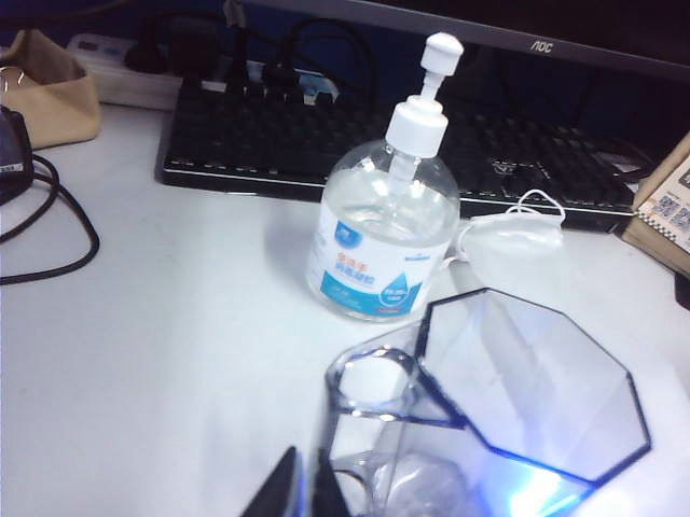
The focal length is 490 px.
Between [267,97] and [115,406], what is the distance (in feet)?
1.060

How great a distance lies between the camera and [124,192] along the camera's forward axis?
0.362 m

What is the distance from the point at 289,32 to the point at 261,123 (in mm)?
125

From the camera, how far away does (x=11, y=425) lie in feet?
0.694

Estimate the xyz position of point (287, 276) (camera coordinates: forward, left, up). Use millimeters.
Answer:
(332, 45, -11)

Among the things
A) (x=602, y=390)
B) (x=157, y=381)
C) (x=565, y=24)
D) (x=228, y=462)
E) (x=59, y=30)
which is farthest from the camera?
(x=59, y=30)

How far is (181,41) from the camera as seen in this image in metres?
0.450

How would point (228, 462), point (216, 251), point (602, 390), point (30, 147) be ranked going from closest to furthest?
point (602, 390), point (228, 462), point (216, 251), point (30, 147)

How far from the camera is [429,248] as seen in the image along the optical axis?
285mm

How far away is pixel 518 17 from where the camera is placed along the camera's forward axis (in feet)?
1.417

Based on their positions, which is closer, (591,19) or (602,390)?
(602,390)

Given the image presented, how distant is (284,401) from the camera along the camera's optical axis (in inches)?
10.01

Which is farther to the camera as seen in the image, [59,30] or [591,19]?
[59,30]

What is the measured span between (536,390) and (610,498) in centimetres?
10.8

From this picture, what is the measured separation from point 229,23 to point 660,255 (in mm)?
461

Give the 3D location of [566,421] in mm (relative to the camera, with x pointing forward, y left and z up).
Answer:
(185, -80, -61)

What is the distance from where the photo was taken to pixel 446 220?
29.0 cm

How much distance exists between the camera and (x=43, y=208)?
0.322 metres

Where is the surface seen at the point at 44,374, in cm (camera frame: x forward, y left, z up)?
(23.5, 14.8, -5.5)

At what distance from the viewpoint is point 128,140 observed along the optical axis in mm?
421

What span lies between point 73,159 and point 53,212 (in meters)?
0.071

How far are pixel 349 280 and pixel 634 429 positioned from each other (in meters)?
0.172

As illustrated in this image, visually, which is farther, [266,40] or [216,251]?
[266,40]
